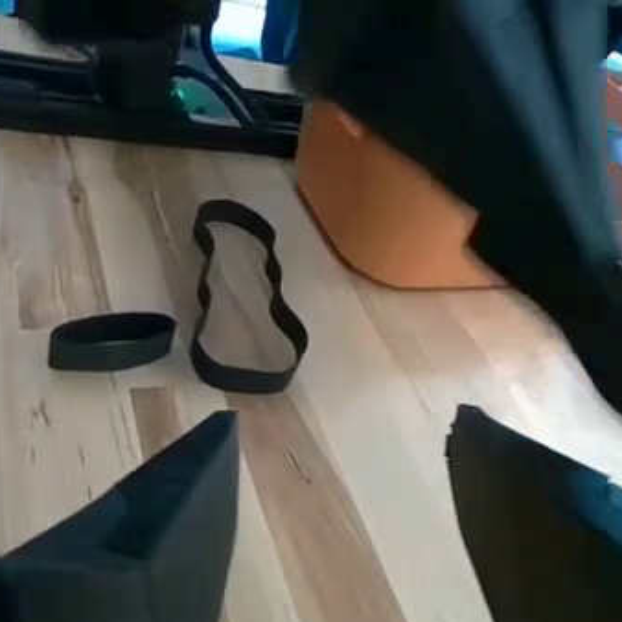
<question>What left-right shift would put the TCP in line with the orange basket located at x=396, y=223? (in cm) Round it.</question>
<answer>right: 5</answer>
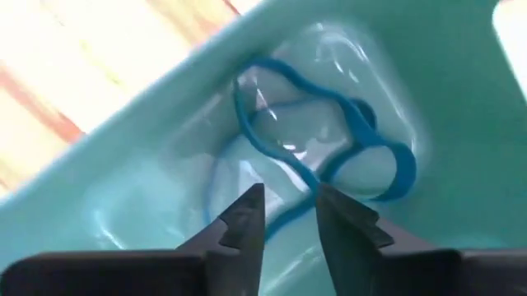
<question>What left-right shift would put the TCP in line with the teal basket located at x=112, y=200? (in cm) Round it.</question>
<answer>left: 12</answer>
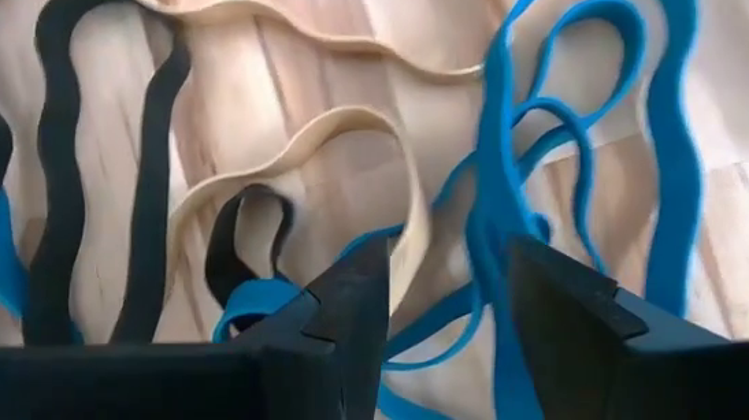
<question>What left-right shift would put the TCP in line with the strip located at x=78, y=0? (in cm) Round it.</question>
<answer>left: 14</answer>
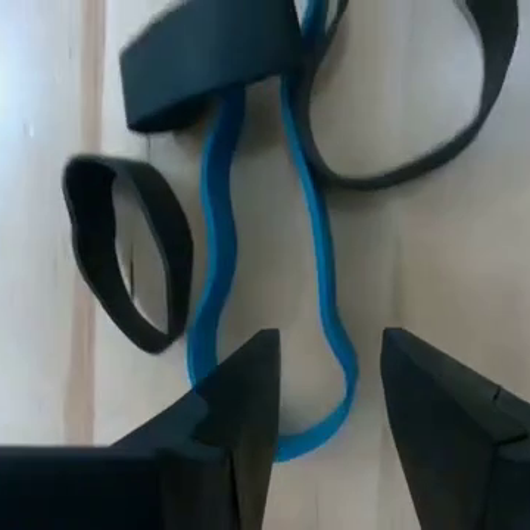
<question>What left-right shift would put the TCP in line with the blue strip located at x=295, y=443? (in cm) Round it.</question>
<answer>left: 1</answer>
